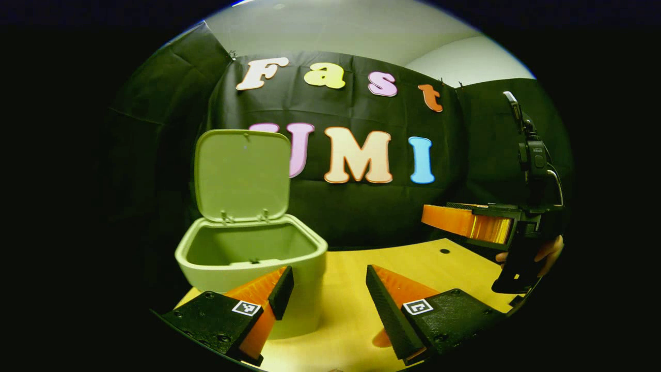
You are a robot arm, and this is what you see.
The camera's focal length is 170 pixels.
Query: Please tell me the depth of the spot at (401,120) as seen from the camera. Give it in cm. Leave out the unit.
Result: 74.0
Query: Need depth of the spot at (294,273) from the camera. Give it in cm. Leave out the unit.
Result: 18.2
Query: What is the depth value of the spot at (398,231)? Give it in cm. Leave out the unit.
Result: 79.5
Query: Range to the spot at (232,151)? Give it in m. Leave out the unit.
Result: 0.265
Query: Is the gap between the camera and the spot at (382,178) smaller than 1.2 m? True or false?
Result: True.
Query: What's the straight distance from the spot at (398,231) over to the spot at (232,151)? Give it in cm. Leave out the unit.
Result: 83.9
